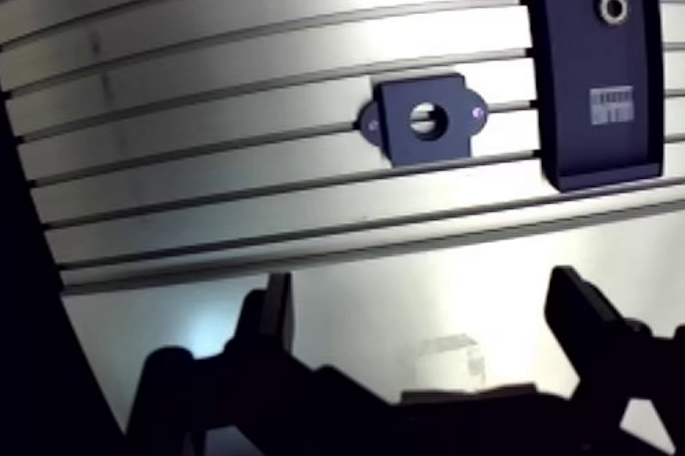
The real width of the housing located at (397, 124) is roughly 0.076 metres.
Lengthwise, the housing located at (397, 124) comes in at around 0.124 metres.
The distance from the dark rectangular tray located at (596, 150) to the white label located at (611, 105) is 0.049 metres.
